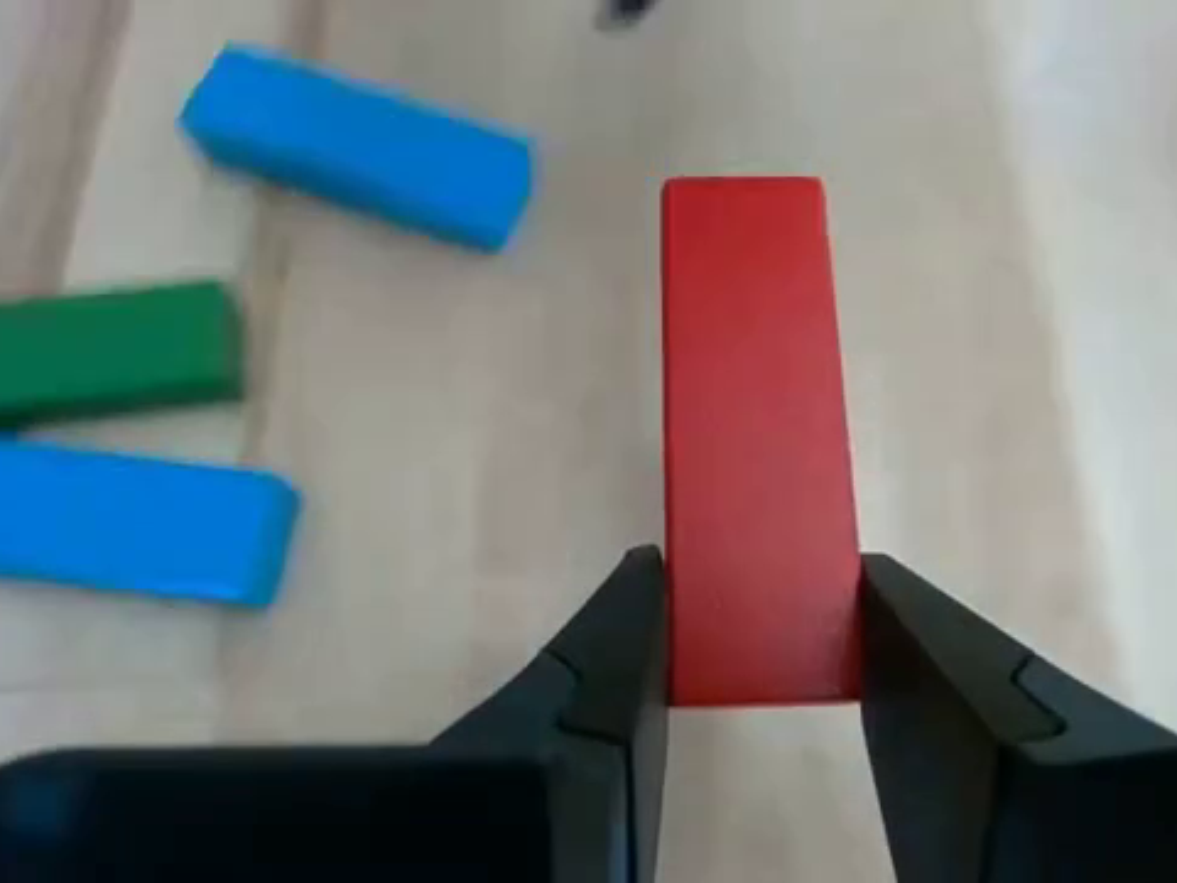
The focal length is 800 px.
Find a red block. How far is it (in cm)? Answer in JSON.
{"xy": [763, 528], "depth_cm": 9.9}
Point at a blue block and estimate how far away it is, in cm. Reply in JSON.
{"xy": [295, 123], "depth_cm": 17.7}
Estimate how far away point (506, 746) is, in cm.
5.8
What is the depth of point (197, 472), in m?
0.15
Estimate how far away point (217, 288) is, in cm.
16.3
